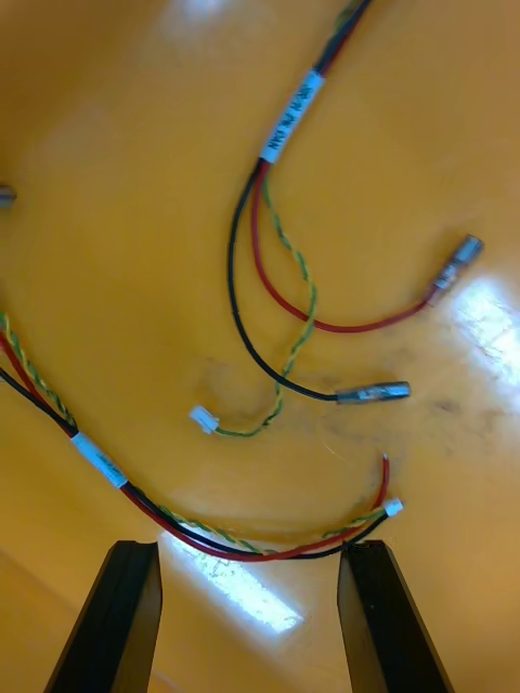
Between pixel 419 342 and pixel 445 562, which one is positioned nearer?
pixel 419 342

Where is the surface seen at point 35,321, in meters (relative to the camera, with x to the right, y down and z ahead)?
(-0.064, -0.007, 0.127)

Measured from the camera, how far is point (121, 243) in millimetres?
120

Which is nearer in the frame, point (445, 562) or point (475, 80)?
point (475, 80)

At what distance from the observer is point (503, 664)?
0.17 m

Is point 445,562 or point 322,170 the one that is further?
point 445,562

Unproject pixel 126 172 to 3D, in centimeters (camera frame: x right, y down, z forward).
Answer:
(-3.4, -4.7, 11.5)

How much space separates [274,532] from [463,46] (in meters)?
0.15

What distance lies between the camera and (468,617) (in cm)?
16.2

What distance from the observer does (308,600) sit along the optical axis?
6.26 inches

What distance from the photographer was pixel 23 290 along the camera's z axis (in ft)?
0.41

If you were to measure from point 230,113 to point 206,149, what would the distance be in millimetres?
11

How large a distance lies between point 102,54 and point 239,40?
3.5 cm

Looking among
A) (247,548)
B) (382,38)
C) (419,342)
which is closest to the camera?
(382,38)

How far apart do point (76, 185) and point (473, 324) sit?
12.1 centimetres

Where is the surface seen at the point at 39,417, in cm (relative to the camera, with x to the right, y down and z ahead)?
(-6.8, 2.3, 13.6)

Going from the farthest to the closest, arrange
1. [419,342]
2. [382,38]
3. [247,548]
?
[247,548], [419,342], [382,38]

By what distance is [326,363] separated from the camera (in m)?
0.13

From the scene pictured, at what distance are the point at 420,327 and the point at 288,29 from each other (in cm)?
8.7

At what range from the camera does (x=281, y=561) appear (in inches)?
6.04

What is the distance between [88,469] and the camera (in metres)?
0.14

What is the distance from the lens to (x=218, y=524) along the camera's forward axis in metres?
0.15

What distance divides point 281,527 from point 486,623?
0.303 feet
